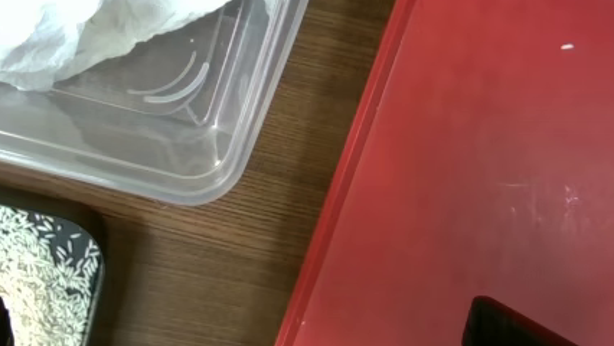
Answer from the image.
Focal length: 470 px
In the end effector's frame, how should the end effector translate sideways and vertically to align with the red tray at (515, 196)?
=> You'd move 16.1 centimetres to the right and 6.9 centimetres down.
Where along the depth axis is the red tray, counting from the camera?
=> 27.2 centimetres.
